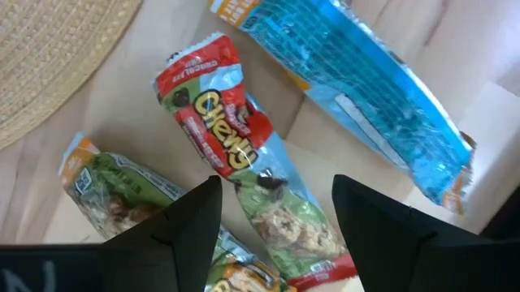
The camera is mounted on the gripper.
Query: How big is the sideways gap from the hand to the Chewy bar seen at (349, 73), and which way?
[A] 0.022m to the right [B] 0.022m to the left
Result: [A] 0.022m to the right
